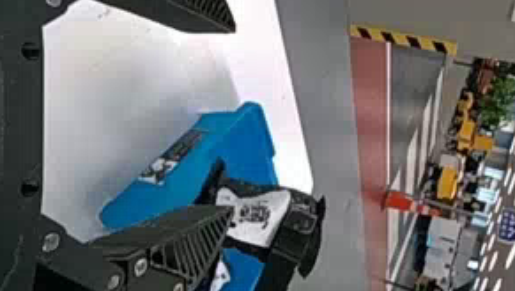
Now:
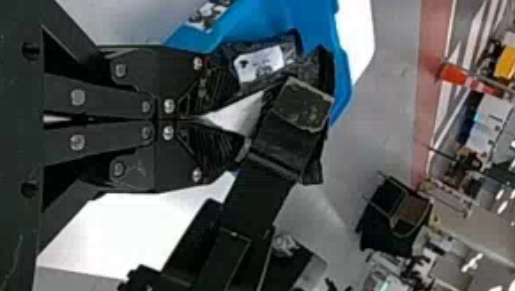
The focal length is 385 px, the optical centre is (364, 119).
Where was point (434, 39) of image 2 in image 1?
[374, 170]
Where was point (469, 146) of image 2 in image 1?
[427, 273]
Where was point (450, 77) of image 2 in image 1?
[395, 203]
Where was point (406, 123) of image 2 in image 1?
[358, 256]
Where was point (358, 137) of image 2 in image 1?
[309, 279]
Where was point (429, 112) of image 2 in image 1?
[380, 243]
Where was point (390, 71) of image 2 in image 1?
[335, 205]
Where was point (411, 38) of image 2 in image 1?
[352, 170]
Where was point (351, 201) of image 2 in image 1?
out of view
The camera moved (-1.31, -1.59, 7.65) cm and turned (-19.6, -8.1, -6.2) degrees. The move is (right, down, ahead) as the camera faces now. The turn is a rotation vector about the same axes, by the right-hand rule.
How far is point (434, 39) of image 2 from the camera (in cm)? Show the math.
In image 1: (374, 170)
Lens distortion: small
Corrected for the turn = (374, 170) rotated by (19.6, 8.1, 6.2) degrees = (432, 40)
Parallax in x = 432 - 434 = -2 px, too small to triangulate
Estimated depth ≈ 430.5 cm
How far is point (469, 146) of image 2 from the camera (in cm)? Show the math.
In image 1: (427, 273)
Lens distortion: small
Corrected for the turn = (427, 273) rotated by (19.6, 8.1, 6.2) degrees = (468, 145)
Parallax in x = 468 - 469 = -1 px, too small to triangulate
Estimated depth ≈ 911.5 cm
